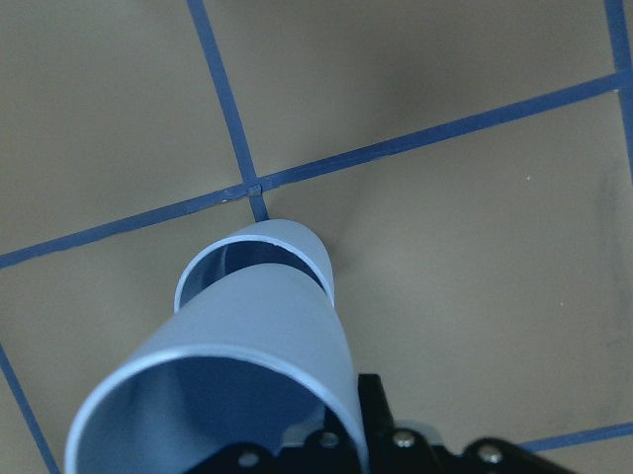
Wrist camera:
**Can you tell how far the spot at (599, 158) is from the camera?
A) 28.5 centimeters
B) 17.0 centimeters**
A

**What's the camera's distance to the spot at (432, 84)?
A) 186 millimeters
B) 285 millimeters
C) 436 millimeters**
B

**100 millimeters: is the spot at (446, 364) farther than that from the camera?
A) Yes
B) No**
A

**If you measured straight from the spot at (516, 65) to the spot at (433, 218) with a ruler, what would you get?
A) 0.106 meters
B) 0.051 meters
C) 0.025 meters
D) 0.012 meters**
A

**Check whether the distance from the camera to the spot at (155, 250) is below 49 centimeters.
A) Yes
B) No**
A

